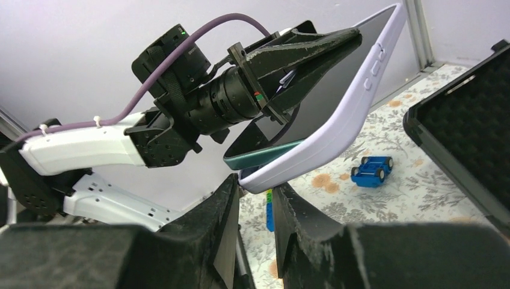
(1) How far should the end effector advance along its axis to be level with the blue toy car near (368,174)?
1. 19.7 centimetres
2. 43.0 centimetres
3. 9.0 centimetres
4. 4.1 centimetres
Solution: 1
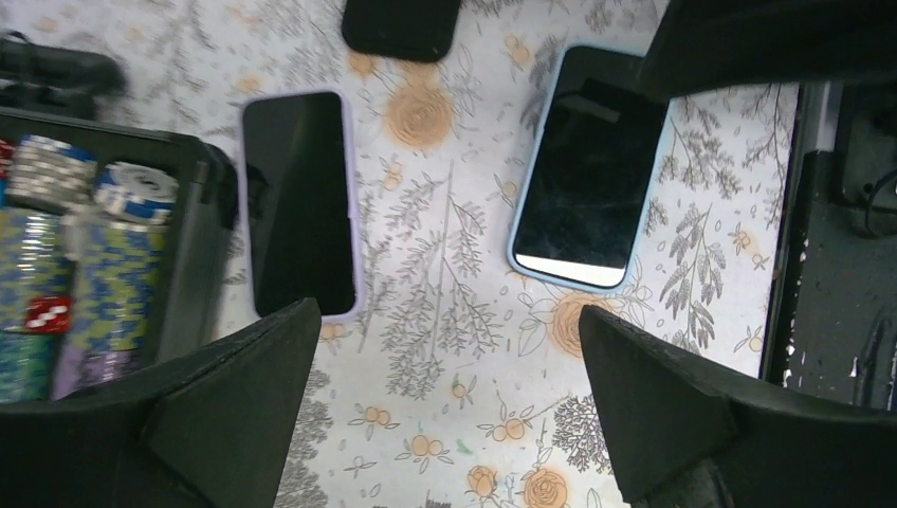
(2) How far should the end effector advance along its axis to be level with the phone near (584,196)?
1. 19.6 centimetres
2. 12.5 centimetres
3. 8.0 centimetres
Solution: 2
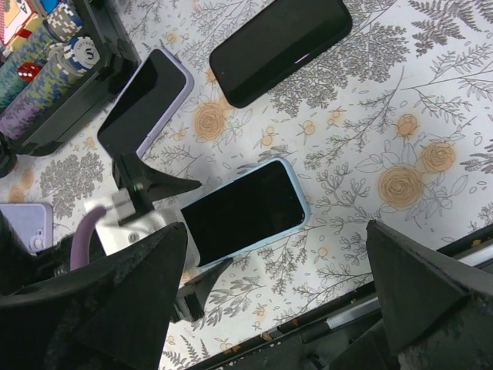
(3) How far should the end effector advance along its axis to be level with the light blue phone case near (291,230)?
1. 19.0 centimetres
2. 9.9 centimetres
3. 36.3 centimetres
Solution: 2
